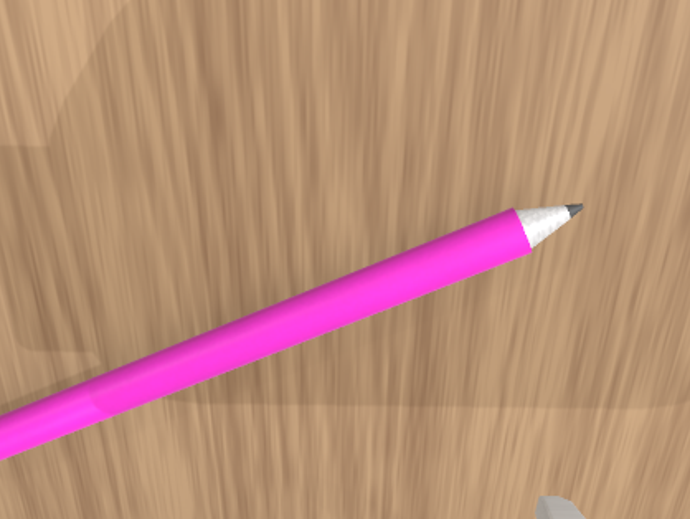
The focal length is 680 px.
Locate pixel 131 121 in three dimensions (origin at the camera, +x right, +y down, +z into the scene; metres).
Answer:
(-0.030, -0.020, 0.096)

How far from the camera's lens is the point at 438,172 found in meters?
0.101

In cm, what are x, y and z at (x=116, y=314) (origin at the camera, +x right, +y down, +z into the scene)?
(-3.7, 0.9, 11.1)

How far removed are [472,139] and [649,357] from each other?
52 mm

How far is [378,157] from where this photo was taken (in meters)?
0.099

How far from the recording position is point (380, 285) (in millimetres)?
102

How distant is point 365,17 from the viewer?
9.0 cm

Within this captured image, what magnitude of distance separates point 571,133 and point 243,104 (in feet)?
0.155

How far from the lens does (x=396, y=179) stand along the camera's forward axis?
0.332ft

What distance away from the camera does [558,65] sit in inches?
3.70

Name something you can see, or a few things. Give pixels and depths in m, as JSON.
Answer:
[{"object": "pen", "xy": [248, 339], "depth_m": 0.105}]

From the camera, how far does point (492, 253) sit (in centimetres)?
9.9

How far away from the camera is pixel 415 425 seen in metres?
0.123

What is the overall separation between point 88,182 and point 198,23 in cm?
2.9
